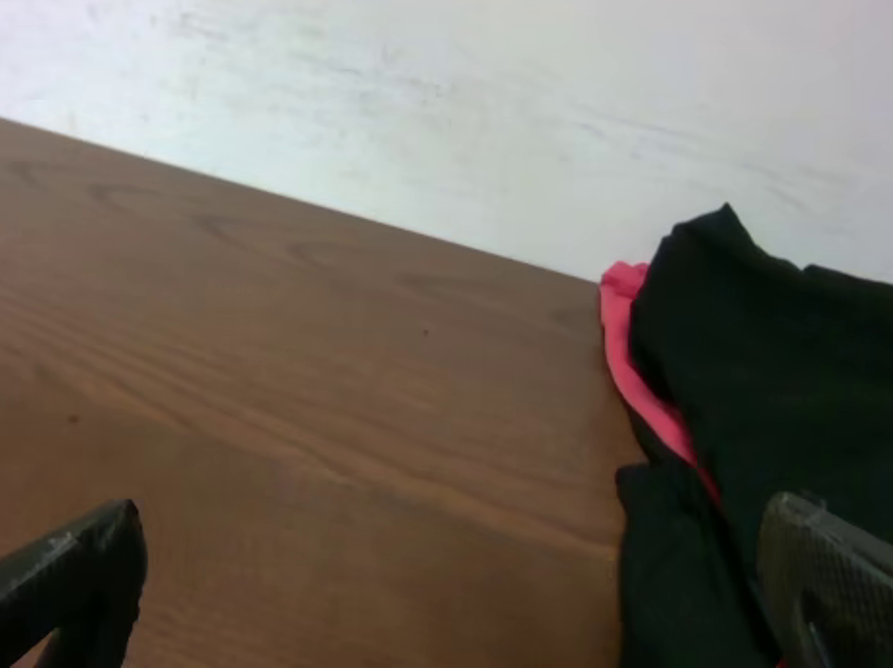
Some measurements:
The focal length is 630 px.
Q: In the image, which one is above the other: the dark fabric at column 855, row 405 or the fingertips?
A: the dark fabric at column 855, row 405
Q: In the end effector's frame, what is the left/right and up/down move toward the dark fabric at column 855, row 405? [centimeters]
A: 27.0 centimeters to the right and 15.1 centimeters down
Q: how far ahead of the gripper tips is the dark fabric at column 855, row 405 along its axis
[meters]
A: approximately 0.279 meters
